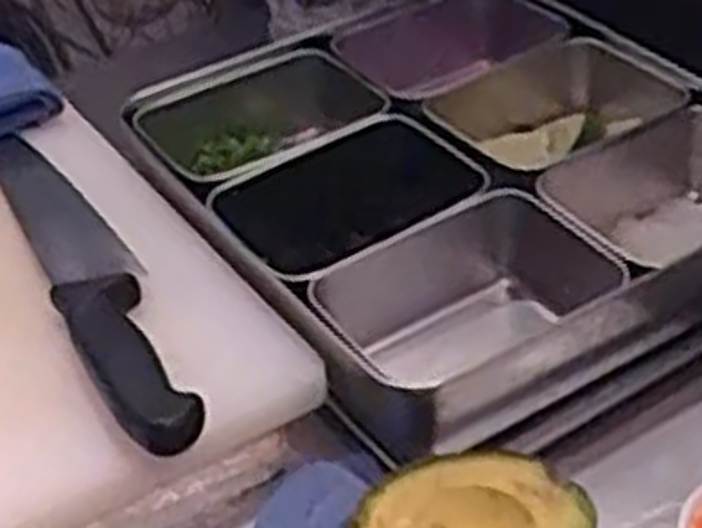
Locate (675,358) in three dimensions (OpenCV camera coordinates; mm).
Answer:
(165, 47, 604)

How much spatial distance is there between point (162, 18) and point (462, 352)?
0.809m

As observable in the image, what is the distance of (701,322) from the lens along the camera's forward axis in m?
0.608

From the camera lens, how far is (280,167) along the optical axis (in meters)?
0.720

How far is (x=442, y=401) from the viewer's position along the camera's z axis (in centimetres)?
53.9

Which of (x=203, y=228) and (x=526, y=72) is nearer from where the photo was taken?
(x=203, y=228)

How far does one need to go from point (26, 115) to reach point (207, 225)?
0.181 meters

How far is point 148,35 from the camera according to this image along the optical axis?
1340 millimetres

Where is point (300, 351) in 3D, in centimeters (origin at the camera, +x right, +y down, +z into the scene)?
(-2.4, 4.2, 58.9)

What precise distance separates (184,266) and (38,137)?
180 millimetres

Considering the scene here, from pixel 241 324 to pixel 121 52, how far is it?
2.597 ft

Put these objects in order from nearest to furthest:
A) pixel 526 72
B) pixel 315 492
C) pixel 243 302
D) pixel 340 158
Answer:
1. pixel 315 492
2. pixel 243 302
3. pixel 340 158
4. pixel 526 72

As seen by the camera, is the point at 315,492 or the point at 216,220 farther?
the point at 216,220

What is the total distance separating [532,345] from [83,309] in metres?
0.212

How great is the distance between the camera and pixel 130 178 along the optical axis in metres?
0.712

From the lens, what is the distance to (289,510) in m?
0.533

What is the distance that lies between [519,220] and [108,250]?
216mm

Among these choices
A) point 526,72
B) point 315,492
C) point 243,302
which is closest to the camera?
point 315,492

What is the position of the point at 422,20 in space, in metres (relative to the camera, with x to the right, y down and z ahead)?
(0.050, -0.166, 0.850)

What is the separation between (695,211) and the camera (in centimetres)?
67.9

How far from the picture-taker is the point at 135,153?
0.732 m

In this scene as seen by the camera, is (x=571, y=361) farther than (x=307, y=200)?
No

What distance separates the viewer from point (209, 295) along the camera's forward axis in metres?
0.612
